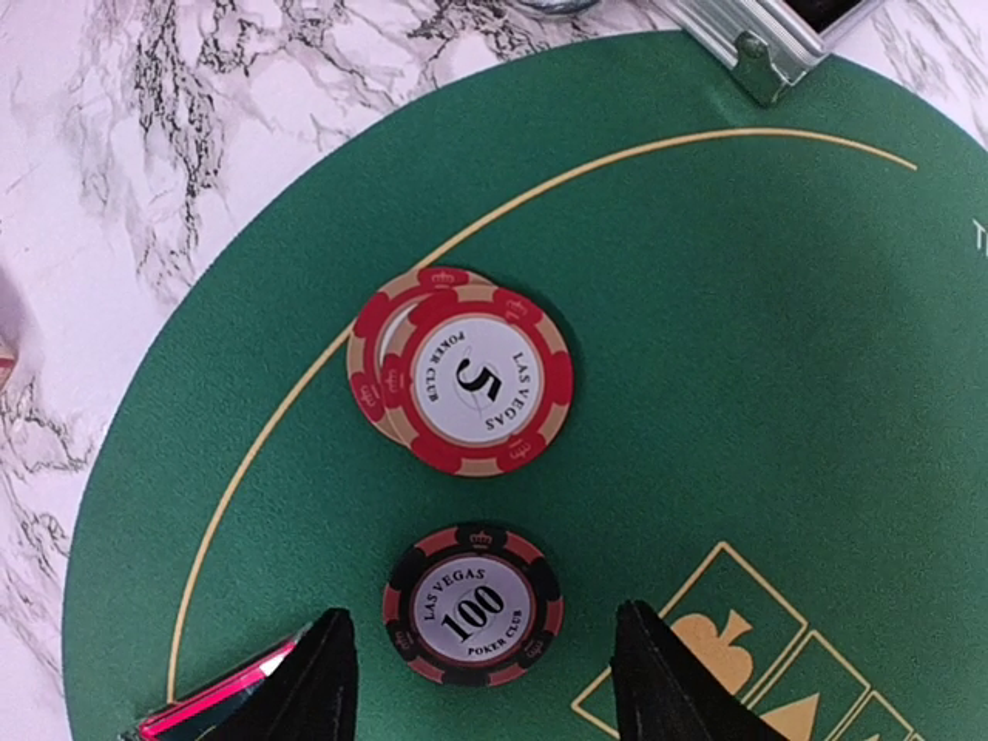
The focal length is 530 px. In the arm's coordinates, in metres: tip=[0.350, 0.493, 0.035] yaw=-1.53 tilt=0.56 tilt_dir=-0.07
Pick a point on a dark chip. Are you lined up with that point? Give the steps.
Dark chip: pixel (471, 602)
Going straight down, the gripper lands at: (482, 609)
Gap right in the picture ≈ -0.002 m
Gap up in the picture ≈ 0.002 m
Picture right, in the arm's axes = (cos(yaw), sin(yaw)) = (cos(-1.53), sin(-1.53)) = (0.041, -0.999)
Picture up, in the arm's axes = (-sin(yaw), cos(yaw)) = (0.999, 0.041)
Move = gap right × picture right + gap up × picture up = -0.002 × (0.041, -0.999) + 0.002 × (0.999, 0.041) = (0.002, 0.002) m
Target = tip + move = (0.350, 0.493) + (0.002, 0.002) = (0.352, 0.495) m
Length of the move = √(0.002² + 0.002²) = 0.003 m
Lined up (within 0.02 m)? 0.003 < 0.02, so yes
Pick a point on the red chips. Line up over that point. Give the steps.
Red chips: pixel (463, 383)
Going straight down, the gripper lands at: (482, 609)
Gap right in the picture ≈ -0.003 m
Gap up in the picture ≈ 0.049 m
Picture right, in the arm's axes = (cos(yaw), sin(yaw)) = (cos(-1.53), sin(-1.53)) = (0.041, -0.999)
Picture up, in the arm's axes = (-sin(yaw), cos(yaw)) = (0.999, 0.041)
Move = gap right × picture right + gap up × picture up = -0.003 × (0.041, -0.999) + 0.049 × (0.999, 0.041) = (0.049, 0.005) m
Target = tip + move = (0.350, 0.493) + (0.049, 0.005) = (0.399, 0.498) m
Length of the move = √(0.049² + 0.005²) = 0.049 m
Lined up to begin with (within 0.02 m)? 0.049 ≥ 0.02, so no
